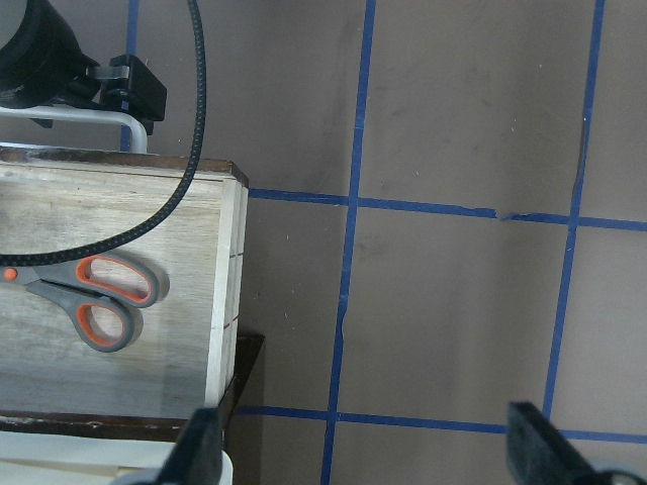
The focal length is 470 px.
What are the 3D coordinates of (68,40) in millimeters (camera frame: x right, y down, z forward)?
(-164, -130, 299)

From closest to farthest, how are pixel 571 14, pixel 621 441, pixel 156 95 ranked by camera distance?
pixel 156 95, pixel 571 14, pixel 621 441

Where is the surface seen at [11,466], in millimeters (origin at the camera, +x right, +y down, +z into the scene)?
(-184, 131, 274)

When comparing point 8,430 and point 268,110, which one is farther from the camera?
point 268,110

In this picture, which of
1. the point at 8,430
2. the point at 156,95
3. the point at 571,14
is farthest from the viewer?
the point at 571,14

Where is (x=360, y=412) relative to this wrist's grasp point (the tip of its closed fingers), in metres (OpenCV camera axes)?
(0.027, 0.130, 0.362)

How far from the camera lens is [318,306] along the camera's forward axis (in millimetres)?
511

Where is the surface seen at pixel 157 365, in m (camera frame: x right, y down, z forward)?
(-0.138, 0.100, 0.387)

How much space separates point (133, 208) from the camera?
0.390 metres

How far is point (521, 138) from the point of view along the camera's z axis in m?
0.494

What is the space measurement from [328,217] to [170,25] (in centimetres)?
25.6

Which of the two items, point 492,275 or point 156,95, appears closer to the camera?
point 156,95

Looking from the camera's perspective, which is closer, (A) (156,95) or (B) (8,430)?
(B) (8,430)

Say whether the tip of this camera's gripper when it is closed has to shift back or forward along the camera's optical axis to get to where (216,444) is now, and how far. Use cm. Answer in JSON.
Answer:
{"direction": "back", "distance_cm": 2.0}

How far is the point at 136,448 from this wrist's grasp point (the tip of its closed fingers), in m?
0.202

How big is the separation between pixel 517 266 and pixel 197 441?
1.494 feet

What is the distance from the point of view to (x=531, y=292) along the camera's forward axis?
1.676 feet

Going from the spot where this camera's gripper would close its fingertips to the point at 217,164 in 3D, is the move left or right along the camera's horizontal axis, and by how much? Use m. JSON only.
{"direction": "left", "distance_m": 0.093}

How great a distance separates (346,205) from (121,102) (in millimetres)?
243

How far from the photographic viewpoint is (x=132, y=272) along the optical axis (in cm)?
38.8

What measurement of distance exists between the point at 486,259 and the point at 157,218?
34.7 cm

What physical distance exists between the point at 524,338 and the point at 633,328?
12.2 cm

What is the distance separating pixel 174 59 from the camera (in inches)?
19.12

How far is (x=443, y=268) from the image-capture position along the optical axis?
50.8 cm

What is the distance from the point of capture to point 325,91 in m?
0.489

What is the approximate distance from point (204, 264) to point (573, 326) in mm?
401

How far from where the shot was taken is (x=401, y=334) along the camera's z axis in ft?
1.688
